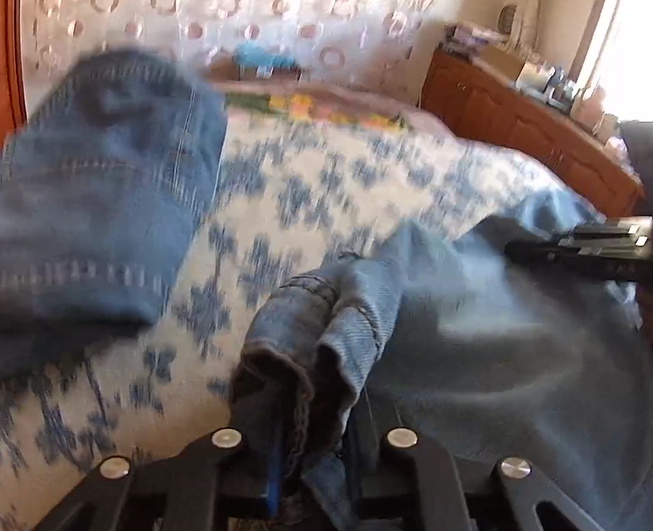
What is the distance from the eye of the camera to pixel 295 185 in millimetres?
288

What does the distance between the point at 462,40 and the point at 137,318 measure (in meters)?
2.32

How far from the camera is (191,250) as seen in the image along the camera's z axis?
21.1cm

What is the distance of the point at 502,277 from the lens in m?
0.23

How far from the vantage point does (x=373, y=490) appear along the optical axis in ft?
0.21

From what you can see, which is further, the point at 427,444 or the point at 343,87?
the point at 343,87

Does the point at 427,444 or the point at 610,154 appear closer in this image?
the point at 427,444

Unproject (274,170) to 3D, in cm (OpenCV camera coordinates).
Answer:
(-4.3, -7.9, 29.9)

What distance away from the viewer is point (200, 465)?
0.07m

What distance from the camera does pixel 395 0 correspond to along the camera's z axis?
5.446ft

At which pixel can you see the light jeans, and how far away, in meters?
(502, 353), 0.171 meters

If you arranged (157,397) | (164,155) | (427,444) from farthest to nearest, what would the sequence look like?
1. (164,155)
2. (157,397)
3. (427,444)

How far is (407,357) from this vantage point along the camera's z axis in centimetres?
15.8

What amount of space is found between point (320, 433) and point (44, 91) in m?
2.26

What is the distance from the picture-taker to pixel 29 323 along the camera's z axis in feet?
0.35

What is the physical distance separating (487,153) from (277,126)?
0.956ft

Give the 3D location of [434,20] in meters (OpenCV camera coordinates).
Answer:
(0.658, -1.477, 1.805)

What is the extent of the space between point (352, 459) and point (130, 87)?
283 mm
